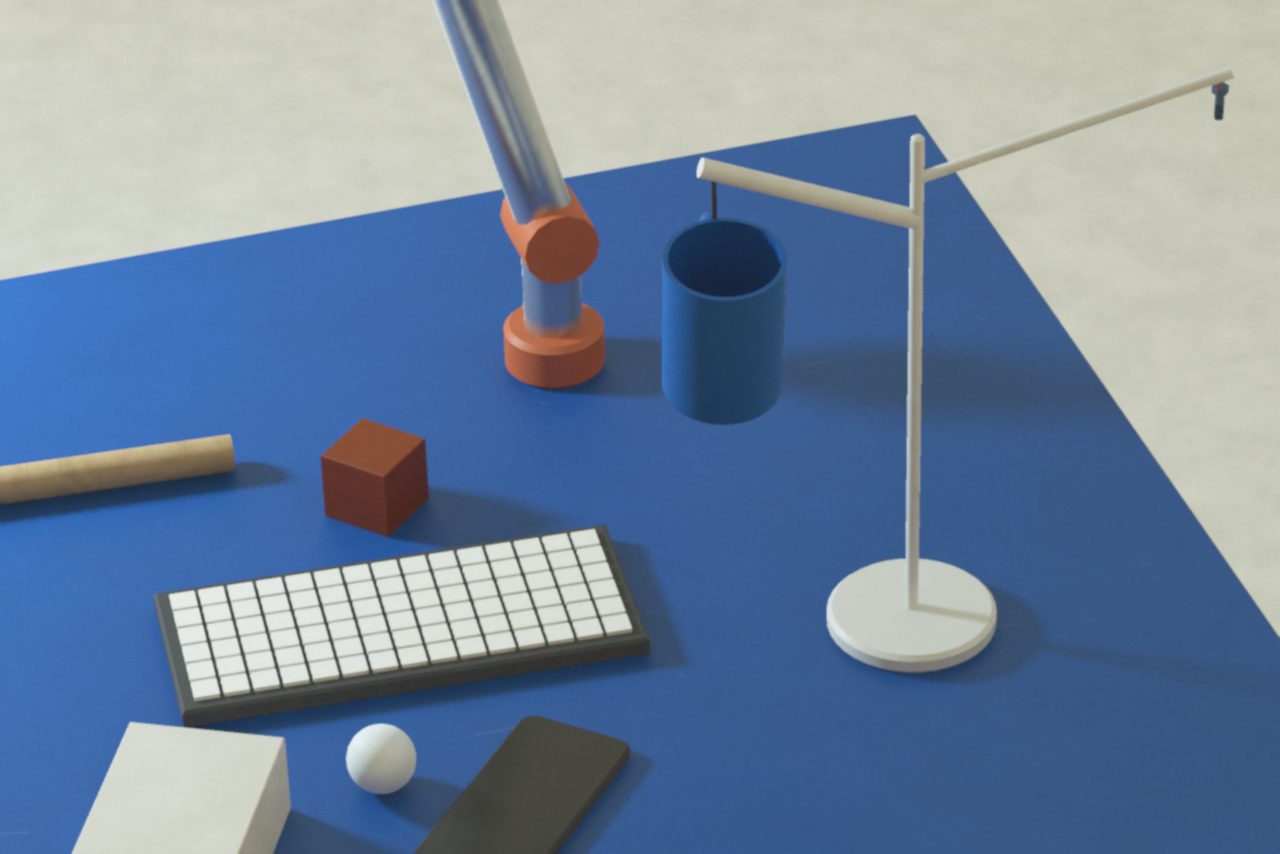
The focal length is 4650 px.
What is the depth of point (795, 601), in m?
3.016
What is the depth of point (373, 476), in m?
3.060
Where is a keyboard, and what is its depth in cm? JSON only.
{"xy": [398, 625], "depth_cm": 297.7}
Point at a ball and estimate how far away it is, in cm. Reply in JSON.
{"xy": [381, 759], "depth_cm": 283.7}
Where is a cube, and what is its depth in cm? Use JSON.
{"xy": [375, 477], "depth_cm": 305.9}
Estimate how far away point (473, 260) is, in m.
3.360
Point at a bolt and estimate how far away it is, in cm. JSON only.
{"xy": [1219, 100], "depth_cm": 279.3}
